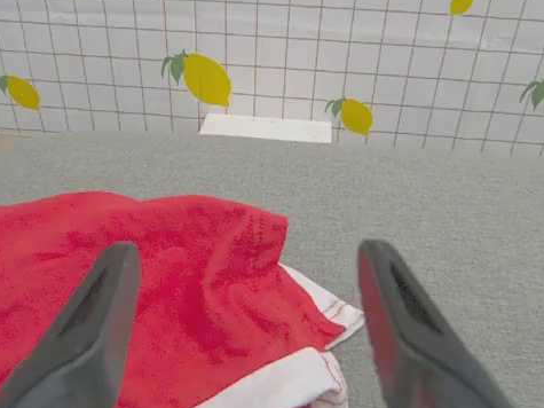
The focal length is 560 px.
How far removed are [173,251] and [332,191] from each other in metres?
0.150

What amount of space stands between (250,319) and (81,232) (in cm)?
8.8

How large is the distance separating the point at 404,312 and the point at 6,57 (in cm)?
95.7

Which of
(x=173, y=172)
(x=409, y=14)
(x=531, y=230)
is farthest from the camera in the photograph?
(x=409, y=14)

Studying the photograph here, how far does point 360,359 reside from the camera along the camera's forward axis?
0.258 metres

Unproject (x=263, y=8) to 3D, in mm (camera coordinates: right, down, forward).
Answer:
(-14, -284, 829)

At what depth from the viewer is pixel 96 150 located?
432mm

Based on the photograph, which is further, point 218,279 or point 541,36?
point 541,36

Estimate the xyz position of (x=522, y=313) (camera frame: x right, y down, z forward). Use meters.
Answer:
(0.123, 0.054, 0.286)

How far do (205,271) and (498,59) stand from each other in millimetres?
736

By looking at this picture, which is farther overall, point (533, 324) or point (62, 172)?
point (62, 172)

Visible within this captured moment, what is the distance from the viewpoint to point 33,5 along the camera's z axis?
2.771 ft

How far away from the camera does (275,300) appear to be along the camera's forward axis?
0.248m

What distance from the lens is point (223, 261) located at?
250 millimetres

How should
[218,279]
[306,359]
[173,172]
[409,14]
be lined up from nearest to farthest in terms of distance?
[306,359]
[218,279]
[173,172]
[409,14]

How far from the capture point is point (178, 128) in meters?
0.947

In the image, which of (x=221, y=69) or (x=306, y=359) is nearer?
(x=306, y=359)

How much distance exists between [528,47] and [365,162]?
1.768ft

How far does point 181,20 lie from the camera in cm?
84.6

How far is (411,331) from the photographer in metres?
0.088

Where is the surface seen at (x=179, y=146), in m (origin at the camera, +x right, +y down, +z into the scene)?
(-0.073, -0.045, 0.437)

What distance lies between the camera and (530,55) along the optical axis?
0.839 m

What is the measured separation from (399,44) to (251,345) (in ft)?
2.322
